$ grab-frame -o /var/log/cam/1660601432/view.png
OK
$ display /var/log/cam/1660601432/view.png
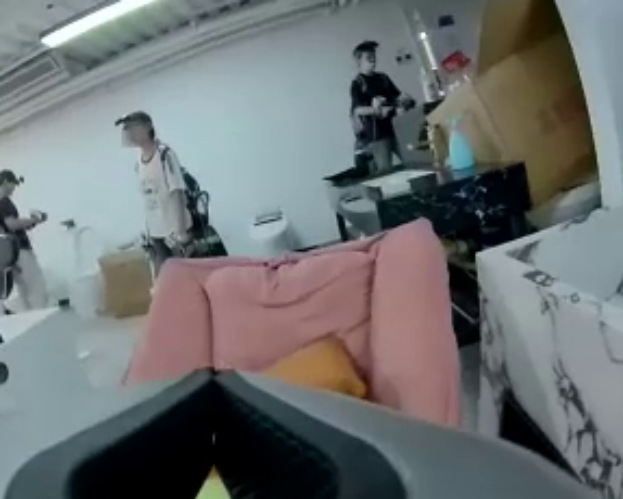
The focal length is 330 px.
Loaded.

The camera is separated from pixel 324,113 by 328cm.
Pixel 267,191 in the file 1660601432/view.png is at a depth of 338cm.
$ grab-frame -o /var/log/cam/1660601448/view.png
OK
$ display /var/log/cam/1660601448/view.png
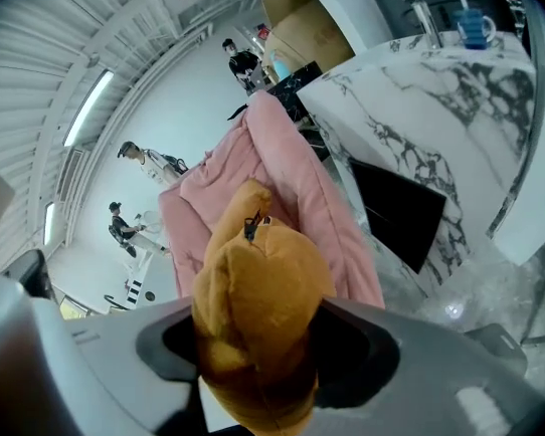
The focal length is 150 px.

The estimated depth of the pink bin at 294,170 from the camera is 33cm.
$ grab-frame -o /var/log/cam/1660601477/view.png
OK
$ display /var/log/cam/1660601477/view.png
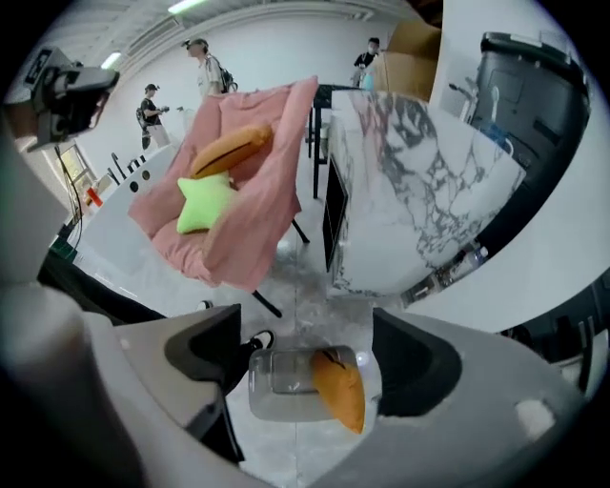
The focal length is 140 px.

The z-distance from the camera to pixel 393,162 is 17cm.
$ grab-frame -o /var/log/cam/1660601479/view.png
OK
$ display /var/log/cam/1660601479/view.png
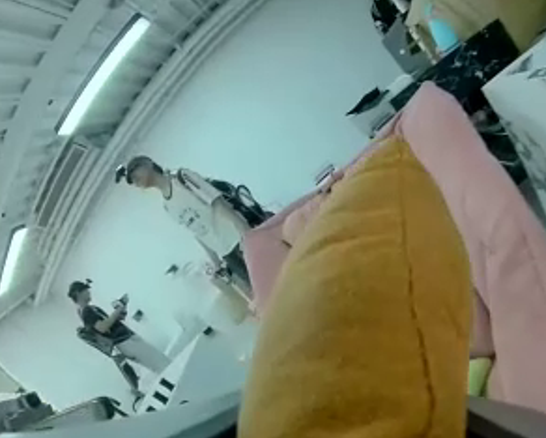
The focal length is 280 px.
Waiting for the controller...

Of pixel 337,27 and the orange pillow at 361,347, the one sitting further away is pixel 337,27.
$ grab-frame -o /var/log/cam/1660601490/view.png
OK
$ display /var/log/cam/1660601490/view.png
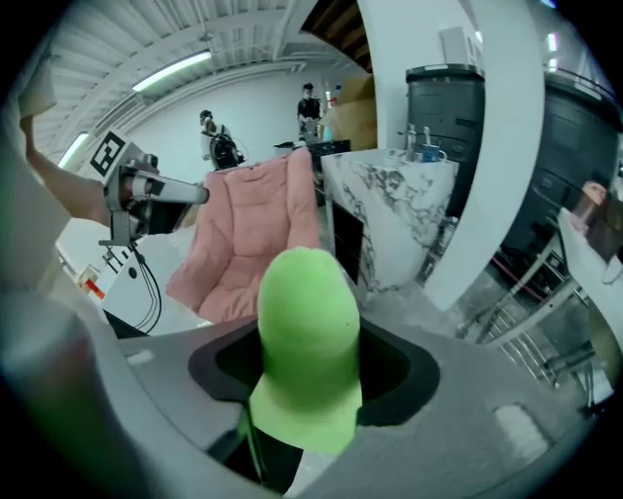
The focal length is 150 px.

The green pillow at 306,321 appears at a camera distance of 6cm.
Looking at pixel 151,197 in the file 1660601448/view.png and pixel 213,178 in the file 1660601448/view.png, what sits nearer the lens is pixel 213,178 in the file 1660601448/view.png.
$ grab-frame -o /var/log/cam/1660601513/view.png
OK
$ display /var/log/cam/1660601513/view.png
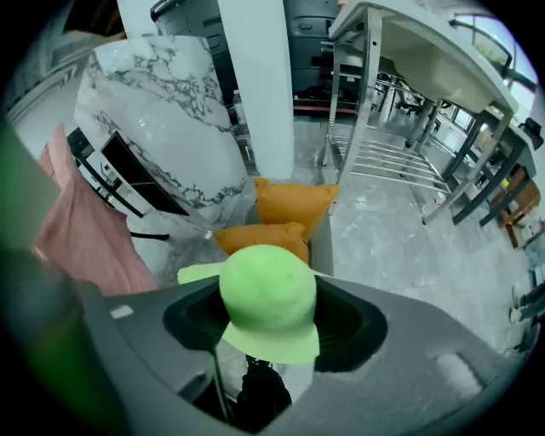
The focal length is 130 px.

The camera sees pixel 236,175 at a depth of 72cm.
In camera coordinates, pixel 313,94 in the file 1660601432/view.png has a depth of 323cm.
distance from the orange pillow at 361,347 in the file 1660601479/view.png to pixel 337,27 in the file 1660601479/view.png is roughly 368cm
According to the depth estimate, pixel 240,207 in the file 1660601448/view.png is 37cm from the camera.
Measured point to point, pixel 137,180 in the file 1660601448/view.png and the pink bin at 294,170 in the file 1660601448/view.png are 365cm apart.
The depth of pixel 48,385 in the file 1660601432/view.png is 131cm.
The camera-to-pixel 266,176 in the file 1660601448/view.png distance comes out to 47cm.
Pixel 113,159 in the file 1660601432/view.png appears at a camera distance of 306cm.
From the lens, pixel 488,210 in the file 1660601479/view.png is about 33cm away.
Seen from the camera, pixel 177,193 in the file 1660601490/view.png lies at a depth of 15cm.
